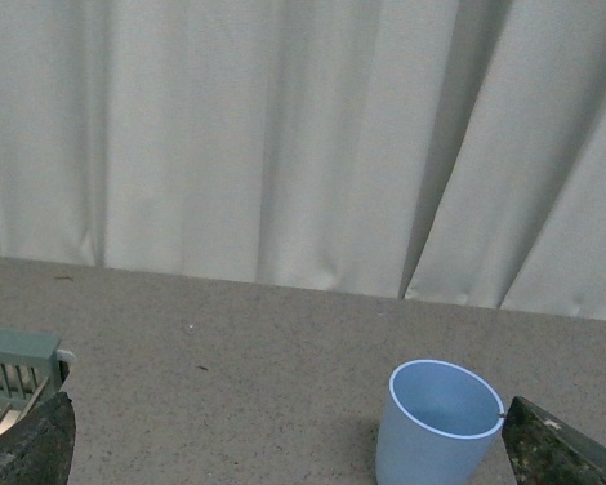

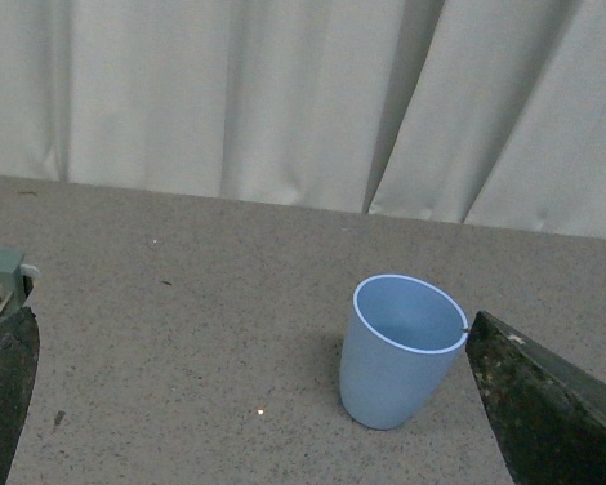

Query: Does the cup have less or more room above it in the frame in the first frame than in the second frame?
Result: more
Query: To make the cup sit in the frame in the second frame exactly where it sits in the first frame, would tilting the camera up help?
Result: yes
